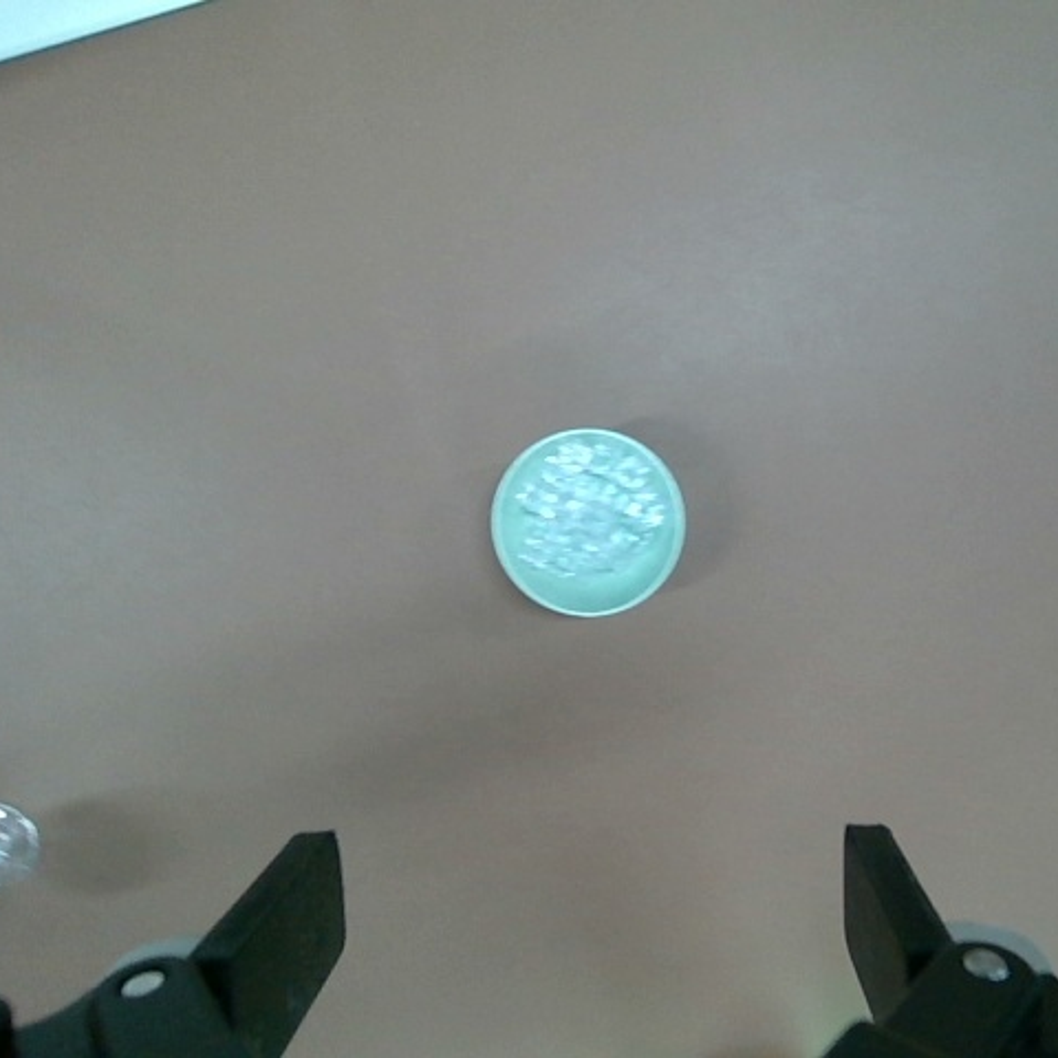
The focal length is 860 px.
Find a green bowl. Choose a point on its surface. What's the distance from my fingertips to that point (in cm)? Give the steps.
Where the fingertips would meet: pixel (594, 843), depth ≈ 16.4 cm
Green bowl: pixel (589, 594), depth ≈ 63.7 cm
Forward = object depth - fingertip depth = 63.7 - 16.4 = 47.3 cm
Right of the fingertips ≈ -3.5 cm
Down from the fingertips ≈ -1.4 cm
Straight-line distance = √(forward² + right² + down²) = √(47.3² + (-3.5)² + (-1.4)²) = 47.4 cm
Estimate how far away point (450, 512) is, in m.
0.660
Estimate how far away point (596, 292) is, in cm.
63.8
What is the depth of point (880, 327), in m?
0.641
